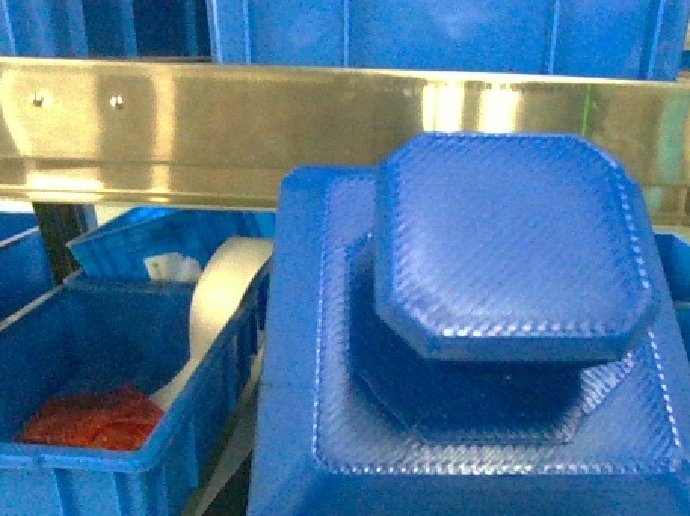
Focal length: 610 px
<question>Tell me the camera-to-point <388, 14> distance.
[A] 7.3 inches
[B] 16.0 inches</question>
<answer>[B] 16.0 inches</answer>
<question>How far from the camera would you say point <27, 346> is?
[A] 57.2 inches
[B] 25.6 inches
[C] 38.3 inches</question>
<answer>[C] 38.3 inches</answer>
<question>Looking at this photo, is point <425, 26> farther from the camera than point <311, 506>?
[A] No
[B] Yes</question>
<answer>[B] Yes</answer>
